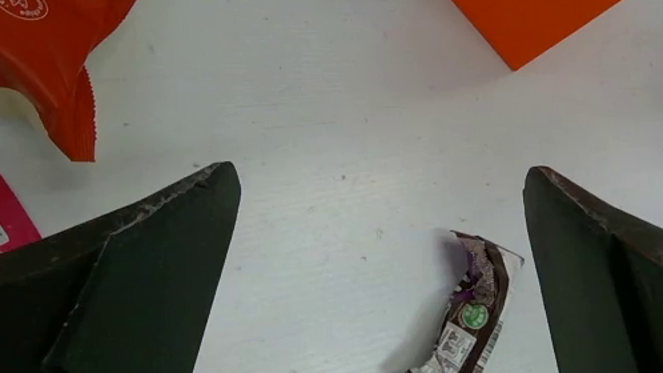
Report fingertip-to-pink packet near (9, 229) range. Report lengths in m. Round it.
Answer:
0.23
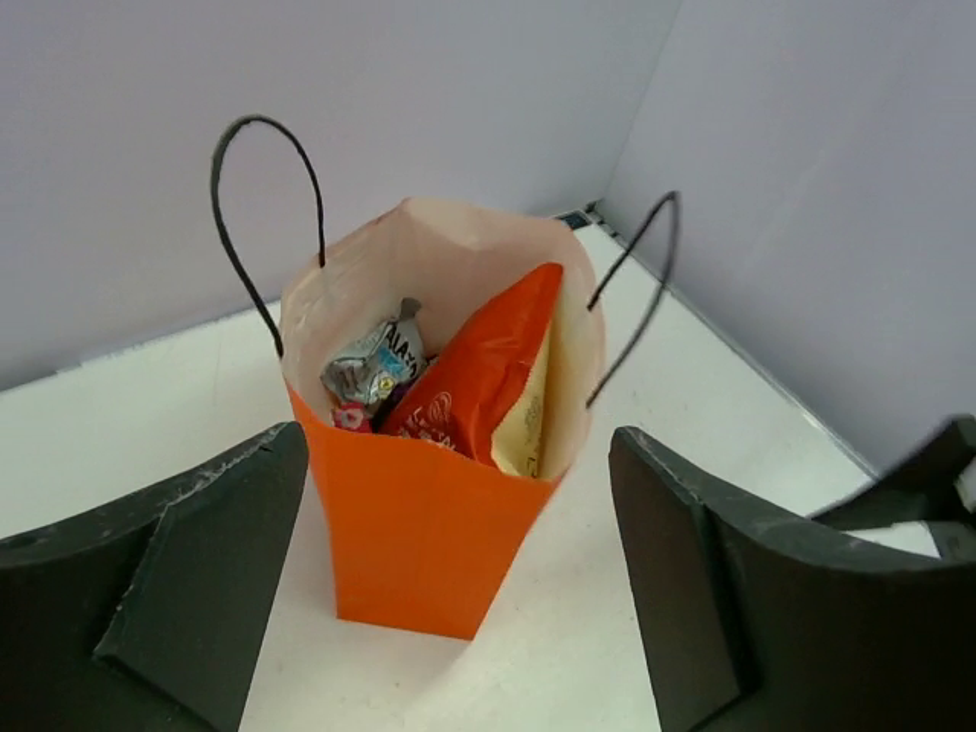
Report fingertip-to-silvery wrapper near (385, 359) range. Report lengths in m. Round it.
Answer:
0.31
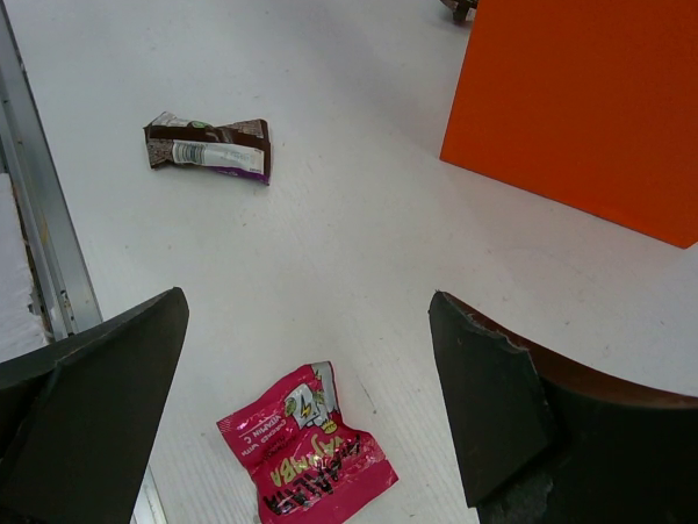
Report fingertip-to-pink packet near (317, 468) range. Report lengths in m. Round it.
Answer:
0.19
